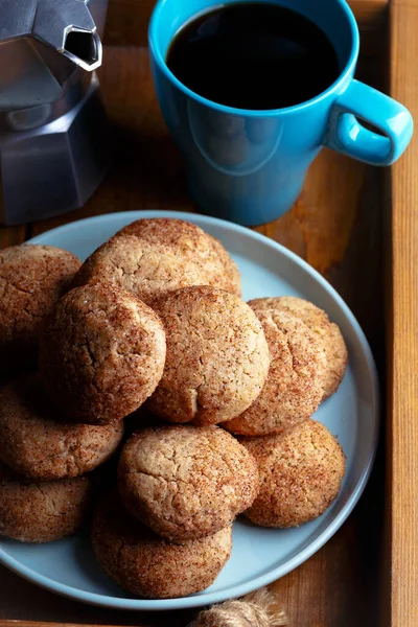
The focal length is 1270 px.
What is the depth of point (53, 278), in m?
0.573
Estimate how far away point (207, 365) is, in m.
0.533
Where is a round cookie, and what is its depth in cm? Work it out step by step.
Pixel: (101, 353)
Edge pixels: (88, 422), (113, 286)
Size in the image = sqrt((113 - 88)^2 + (422 - 286)^2) = 138 px
Physical size ≈ 5.6 cm
Distance = focal length * physical size / size in the image = 1270 * 5.6 / 138 = 51.5 cm
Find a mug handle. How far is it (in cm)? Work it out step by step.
Pixel: (374, 115)
Edge pixels: (332, 109), (409, 142)
Size in the image = sqrt((409 - 332)^2 + (142 - 109)^2) = 84 px
Physical size ≈ 3.9 cm
Distance = focal length * physical size / size in the image = 1270 * 3.9 / 84 = 59.0 cm
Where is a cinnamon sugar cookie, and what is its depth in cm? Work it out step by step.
Pixel: (155, 555)
Edge pixels: (92, 536), (217, 574)
Size in the image = sqrt((217 - 92)^2 + (574 - 536)^2) = 131 px
Physical size ≈ 5.6 cm
Distance = focal length * physical size / size in the image = 1270 * 5.6 / 131 = 54.3 cm
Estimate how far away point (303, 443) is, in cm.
57.4
